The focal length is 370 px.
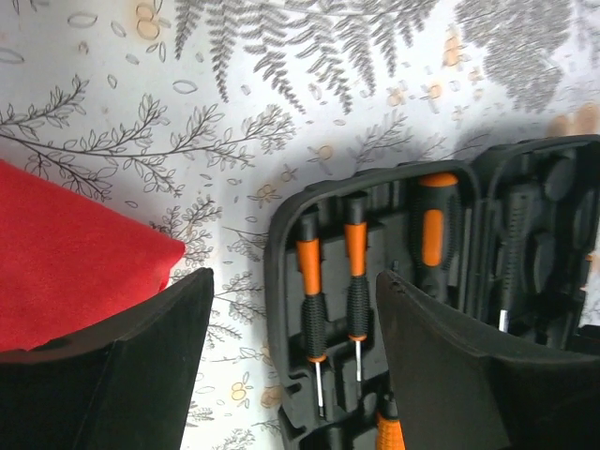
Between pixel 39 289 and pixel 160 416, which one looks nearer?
pixel 160 416

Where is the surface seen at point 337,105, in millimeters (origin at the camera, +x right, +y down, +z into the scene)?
(19, -70, 205)

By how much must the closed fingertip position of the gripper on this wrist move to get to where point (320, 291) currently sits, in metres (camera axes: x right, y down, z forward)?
(0.013, 0.015, 0.052)

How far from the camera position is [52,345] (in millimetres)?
74

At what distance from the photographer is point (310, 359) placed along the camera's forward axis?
0.703 feet

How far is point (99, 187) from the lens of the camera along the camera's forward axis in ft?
0.54

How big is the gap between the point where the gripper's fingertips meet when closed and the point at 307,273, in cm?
4.6

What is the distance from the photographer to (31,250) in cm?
13.8

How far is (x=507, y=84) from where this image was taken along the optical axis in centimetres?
26.1

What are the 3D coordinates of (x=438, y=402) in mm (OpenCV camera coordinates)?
(31, 40, 84)

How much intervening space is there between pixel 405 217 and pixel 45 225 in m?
0.18

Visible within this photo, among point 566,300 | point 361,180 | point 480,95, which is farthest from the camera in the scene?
point 566,300

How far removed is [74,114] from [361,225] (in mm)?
145

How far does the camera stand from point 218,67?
17.3 cm

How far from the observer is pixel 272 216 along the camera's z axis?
0.673 ft

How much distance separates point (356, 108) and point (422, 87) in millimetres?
51

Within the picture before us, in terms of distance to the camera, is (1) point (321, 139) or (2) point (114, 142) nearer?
(2) point (114, 142)

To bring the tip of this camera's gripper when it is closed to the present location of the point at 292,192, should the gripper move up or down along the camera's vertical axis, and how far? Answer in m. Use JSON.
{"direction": "up", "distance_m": 0.040}

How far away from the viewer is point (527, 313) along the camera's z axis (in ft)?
1.05

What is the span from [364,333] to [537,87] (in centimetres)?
22.9

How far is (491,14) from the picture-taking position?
238 mm

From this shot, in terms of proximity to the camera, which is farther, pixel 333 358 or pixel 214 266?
pixel 333 358

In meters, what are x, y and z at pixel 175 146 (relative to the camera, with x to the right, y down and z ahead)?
(-0.060, -0.040, 0.173)

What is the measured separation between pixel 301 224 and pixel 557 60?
253 mm

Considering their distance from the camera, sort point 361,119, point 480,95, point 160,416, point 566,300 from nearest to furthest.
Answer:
1. point 160,416
2. point 361,119
3. point 480,95
4. point 566,300

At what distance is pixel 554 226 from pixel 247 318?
10.65 inches

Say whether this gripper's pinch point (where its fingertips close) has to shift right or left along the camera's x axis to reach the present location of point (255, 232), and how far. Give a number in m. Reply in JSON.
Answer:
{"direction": "left", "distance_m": 0.023}
